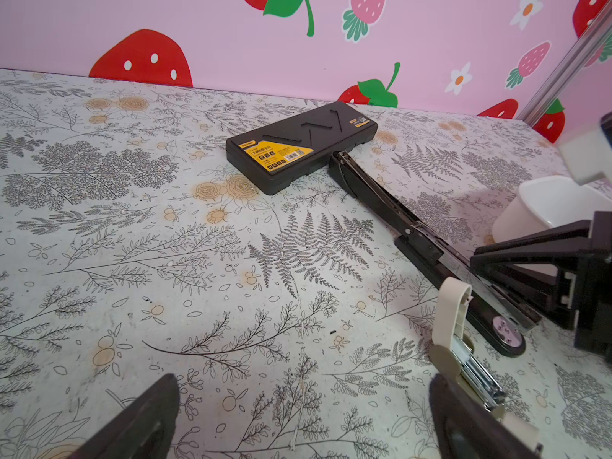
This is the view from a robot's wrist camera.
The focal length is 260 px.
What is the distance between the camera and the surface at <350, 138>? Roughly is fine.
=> about 0.39 meters
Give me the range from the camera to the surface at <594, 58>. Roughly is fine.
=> about 0.60 meters
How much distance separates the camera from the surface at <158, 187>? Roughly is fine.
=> about 0.29 meters
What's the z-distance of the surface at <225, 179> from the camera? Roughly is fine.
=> about 0.32 meters
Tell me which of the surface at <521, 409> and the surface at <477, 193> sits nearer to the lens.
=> the surface at <521, 409>
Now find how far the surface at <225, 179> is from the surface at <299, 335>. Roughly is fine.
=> about 0.20 meters
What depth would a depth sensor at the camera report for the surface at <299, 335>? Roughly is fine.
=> about 0.21 meters
